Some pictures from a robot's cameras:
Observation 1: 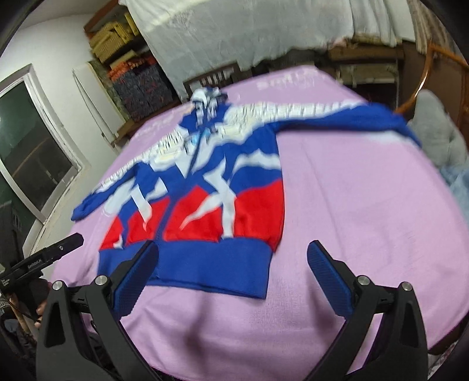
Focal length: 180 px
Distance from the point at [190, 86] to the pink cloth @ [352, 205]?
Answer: 43.3 inches.
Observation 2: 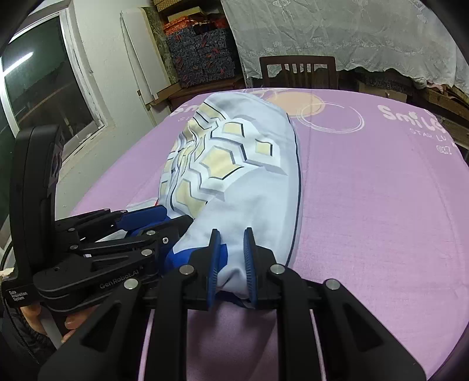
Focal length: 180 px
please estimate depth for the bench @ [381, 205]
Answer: 5.9 inches.
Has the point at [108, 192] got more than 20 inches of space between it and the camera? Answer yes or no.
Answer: No.
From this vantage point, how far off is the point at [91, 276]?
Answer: 2.7 inches.
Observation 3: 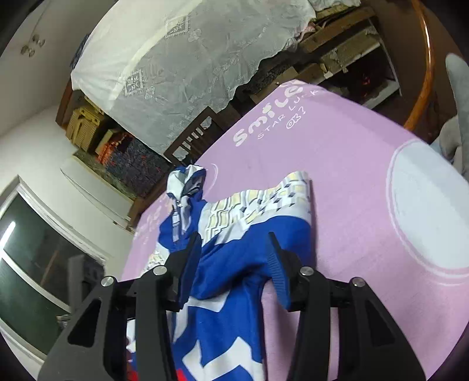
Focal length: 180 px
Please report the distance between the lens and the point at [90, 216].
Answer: 44.9 inches.
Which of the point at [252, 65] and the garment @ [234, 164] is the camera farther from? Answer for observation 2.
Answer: The point at [252, 65].
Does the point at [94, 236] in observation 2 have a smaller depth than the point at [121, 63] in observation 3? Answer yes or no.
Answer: Yes.
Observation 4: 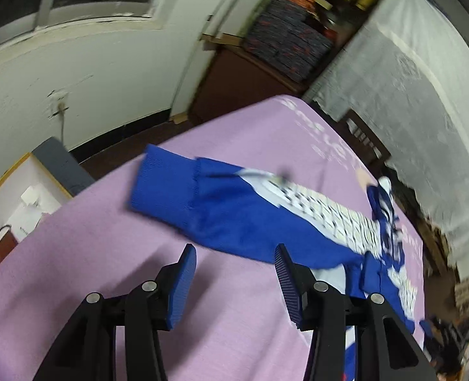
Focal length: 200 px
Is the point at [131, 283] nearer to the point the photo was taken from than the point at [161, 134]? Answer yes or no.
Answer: Yes.
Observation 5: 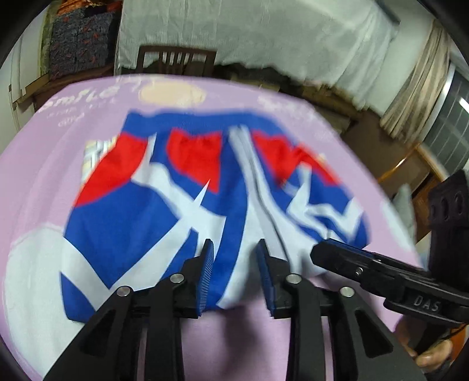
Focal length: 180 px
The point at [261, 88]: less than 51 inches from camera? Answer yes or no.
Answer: Yes.
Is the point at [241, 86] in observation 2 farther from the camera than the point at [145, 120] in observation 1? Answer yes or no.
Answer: No.
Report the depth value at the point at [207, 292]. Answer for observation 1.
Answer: 6.6 inches.
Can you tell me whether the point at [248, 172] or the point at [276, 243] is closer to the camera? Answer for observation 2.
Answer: The point at [276, 243].
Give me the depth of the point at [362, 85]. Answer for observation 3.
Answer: 34.9 inches.
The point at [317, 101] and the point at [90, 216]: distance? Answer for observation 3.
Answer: 64.2 inches.
